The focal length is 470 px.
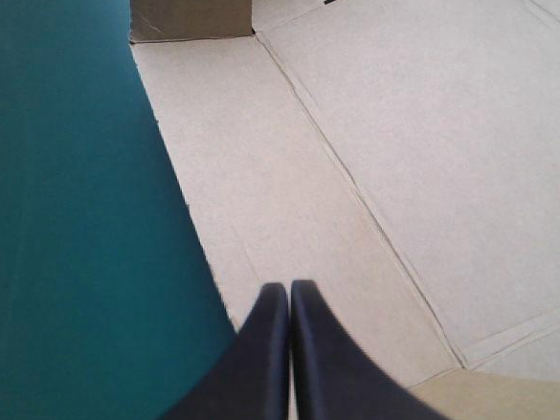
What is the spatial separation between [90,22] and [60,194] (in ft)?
0.573

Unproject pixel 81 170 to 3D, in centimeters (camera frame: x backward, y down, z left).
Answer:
(-33.7, -2.8, 14.0)

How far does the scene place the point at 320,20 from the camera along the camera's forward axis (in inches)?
13.88

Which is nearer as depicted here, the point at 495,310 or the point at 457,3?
the point at 495,310

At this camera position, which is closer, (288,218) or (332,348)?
(332,348)

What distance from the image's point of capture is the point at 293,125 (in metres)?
0.311

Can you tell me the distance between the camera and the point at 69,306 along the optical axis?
28.8 cm

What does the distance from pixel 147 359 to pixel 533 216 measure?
22.1cm

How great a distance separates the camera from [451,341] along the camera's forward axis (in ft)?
0.770

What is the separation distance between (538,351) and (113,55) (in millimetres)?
359

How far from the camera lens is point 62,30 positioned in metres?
0.416

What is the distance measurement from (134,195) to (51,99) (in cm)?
13.1

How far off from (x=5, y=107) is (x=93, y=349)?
0.229 meters

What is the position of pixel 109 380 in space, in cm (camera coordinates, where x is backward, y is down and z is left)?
(-26.2, 9.2, 9.2)

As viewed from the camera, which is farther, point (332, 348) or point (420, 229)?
point (420, 229)

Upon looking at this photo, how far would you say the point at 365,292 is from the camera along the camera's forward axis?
0.253 m

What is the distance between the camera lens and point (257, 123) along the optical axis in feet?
1.041

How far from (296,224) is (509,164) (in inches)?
4.95

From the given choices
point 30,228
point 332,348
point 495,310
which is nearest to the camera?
point 332,348

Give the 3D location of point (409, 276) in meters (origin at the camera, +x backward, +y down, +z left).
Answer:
(-0.253, 0.035, -0.069)

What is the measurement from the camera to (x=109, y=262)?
0.297 metres

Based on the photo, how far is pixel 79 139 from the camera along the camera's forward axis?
1.152ft

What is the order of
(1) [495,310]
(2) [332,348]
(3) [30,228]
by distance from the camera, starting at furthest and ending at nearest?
(3) [30,228] → (1) [495,310] → (2) [332,348]
